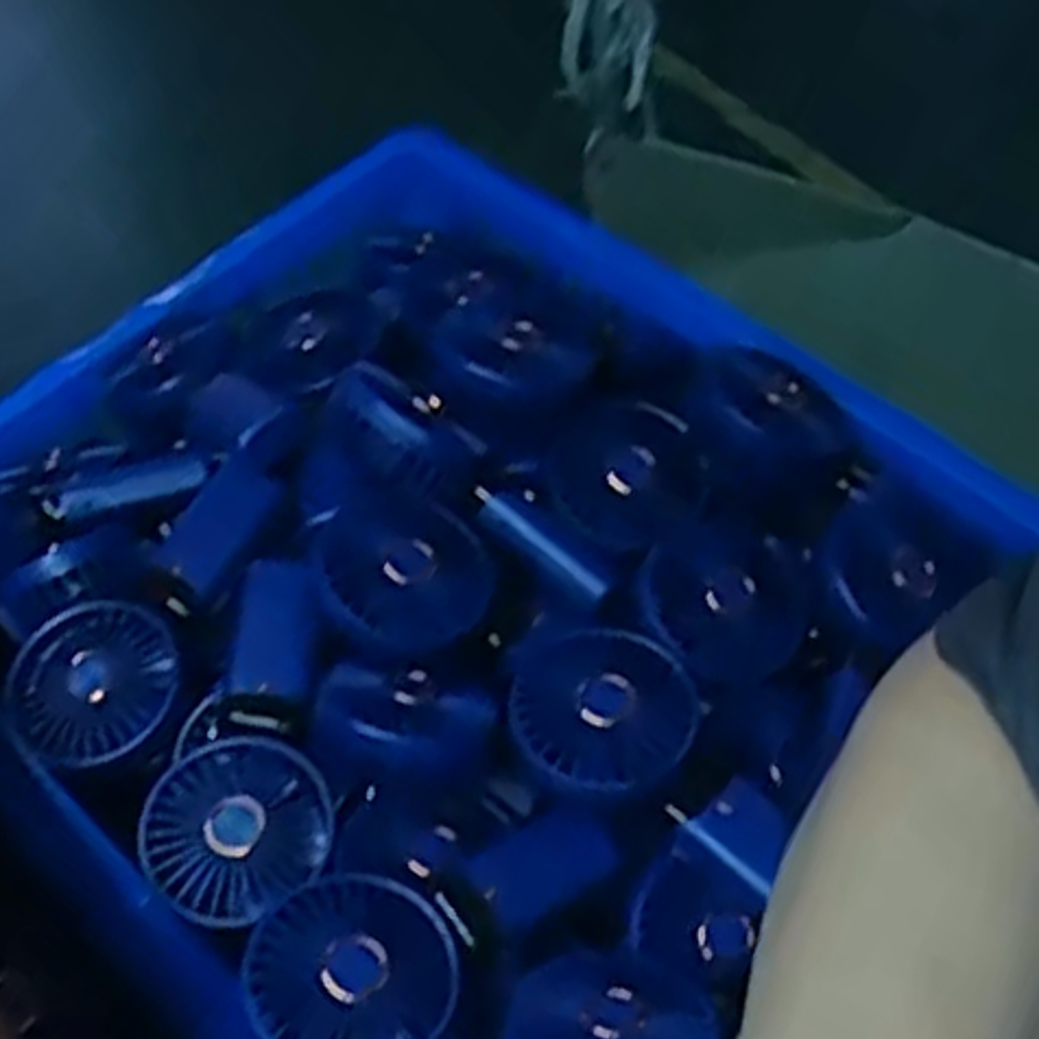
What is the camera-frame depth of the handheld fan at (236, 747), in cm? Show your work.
Opposite edges: (304, 572), (161, 894)
Physical size parallel to the image plane ≈ 17.0 cm
Apparent size = √((304 − 161)² + (894 − 572)²) = 352 px
Focal length ≈ 1380 px
Depth = focal length × physical size ÷ apparent size = 1380 × 17.0 ÷ 352 = 66.6 cm
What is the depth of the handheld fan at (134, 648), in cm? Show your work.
Opposite edges: (280, 486), (25, 744)
Physical size parallel to the image plane ≈ 18.8 cm
Apparent size = √((280 − 25)² + (744 − 486)²) = 363 px
Depth = focal length × physical size ÷ apparent size = 1380 × 18.8 ÷ 363 = 71.5 cm
